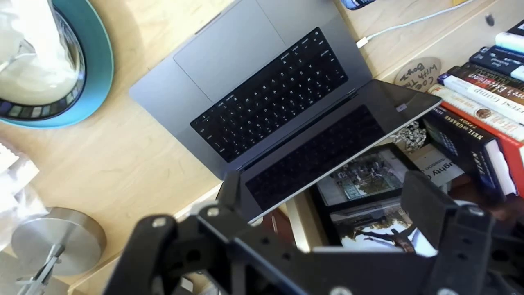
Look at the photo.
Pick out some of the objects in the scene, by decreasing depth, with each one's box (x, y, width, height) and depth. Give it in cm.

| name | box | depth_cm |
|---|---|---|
| silver metal lamp base | [11, 207, 95, 69] | 63.1 |
| clear plastic bag | [0, 138, 49, 113] | 57.9 |
| book | [409, 143, 55, 44] | 56.7 |
| gray laptop | [130, 0, 310, 220] | 53.4 |
| book | [447, 66, 77, 38] | 53.3 |
| book | [469, 47, 55, 34] | 49.9 |
| book | [438, 73, 86, 51] | 49.8 |
| clear plastic bag | [0, 0, 80, 105] | 45.9 |
| teal plate | [0, 0, 114, 129] | 44.4 |
| book | [461, 62, 63, 28] | 44.4 |
| book | [423, 106, 93, 95] | 43.9 |
| book | [428, 85, 96, 109] | 39.3 |

